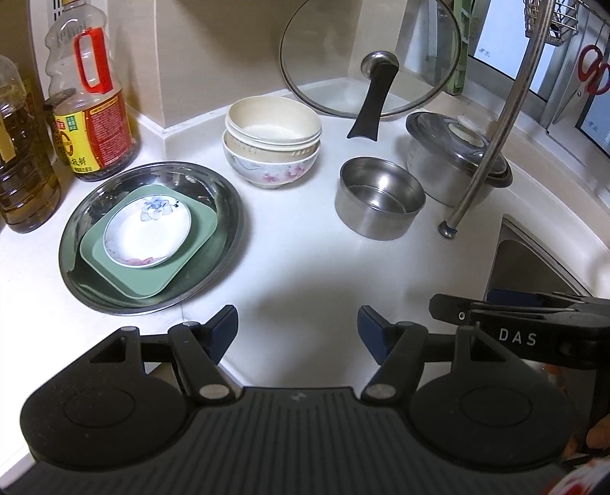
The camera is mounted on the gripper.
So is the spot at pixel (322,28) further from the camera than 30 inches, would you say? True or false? false
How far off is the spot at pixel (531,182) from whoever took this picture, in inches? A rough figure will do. 17 inches
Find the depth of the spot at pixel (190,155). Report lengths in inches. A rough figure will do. 15 inches
